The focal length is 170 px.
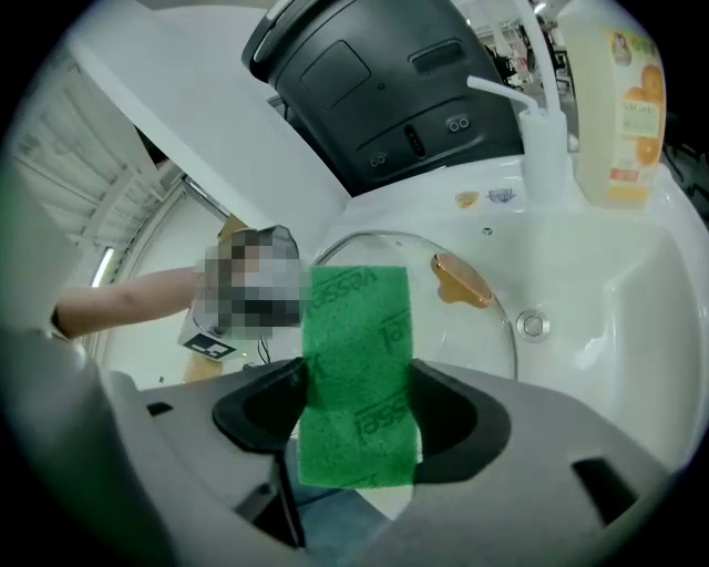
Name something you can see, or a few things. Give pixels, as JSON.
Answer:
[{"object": "drain", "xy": [532, 325]}, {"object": "pump dispenser", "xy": [532, 126]}, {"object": "dark appliance", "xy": [377, 79]}]

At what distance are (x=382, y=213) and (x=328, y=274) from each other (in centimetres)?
30.5

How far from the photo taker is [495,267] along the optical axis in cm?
23.5

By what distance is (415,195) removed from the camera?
30.6 cm

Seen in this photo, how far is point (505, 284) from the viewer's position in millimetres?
236

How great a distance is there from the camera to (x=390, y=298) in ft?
0.331

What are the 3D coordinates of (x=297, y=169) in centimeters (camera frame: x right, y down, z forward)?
(-15.1, -28.6, 38.1)

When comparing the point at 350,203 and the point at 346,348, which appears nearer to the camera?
the point at 346,348

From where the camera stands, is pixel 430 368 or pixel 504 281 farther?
pixel 504 281

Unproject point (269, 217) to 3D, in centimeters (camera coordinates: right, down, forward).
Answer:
(-20.1, -14.4, 35.6)

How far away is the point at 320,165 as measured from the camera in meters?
0.422

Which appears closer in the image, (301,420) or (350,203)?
(301,420)

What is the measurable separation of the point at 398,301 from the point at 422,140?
17.52 inches

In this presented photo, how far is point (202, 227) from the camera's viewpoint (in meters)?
2.069

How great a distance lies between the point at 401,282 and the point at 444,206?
0.231 meters

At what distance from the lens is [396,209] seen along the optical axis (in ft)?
1.096

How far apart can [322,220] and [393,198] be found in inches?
8.06

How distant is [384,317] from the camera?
98mm
